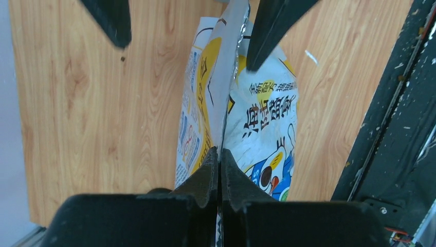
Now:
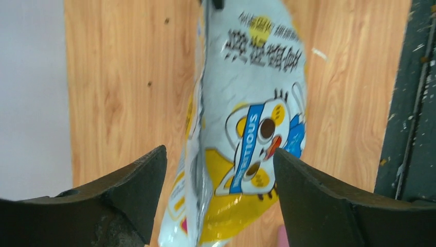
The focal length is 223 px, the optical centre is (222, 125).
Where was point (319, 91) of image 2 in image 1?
[305, 94]
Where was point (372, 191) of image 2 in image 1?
[333, 189]
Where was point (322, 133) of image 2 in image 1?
[300, 134]
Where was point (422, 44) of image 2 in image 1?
[403, 63]
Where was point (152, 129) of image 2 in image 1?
[124, 110]
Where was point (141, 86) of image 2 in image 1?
[112, 59]
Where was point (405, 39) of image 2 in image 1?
[390, 56]
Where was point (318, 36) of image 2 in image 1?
[313, 38]
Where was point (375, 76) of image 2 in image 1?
[358, 88]
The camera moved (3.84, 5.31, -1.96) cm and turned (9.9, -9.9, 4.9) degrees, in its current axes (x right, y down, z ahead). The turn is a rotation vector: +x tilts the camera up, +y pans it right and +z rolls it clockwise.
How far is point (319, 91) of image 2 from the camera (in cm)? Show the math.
Same point in image 1: (305, 94)
Lens distortion: small
Corrected for the turn = (305, 94) rotated by (-9.9, 9.9, -4.9) degrees = (349, 123)
Parallax in y = 123 - 91 = 32 px
Pixels from centre = 123 - 125 = -2 px
Depth = (focal length * move down - pixels from centre * move ahead) / parallax = (223 * 5.31 - (-2) * (-1.96)) / 32 = (1184.13 - 3.92) / 32 = 1180.21 / 32 = 36.9 cm
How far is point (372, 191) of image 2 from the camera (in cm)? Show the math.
Same point in image 1: (333, 189)
Lens distortion: small
Corrected for the turn = (333, 189) rotated by (-9.9, 9.9, -4.9) degrees = (405, 230)
Parallax in y = 230 - 191 = 39 px
Pixels from centre = 230 - 125 = 105 px
Depth = (focal length * move down - pixels from centre * move ahead) / parallax = (223 * 5.31 - 105 * (-1.96)) / 39 = (1184.13 - (-205.8)) / 39 = 1389.93 / 39 = 35.6 cm
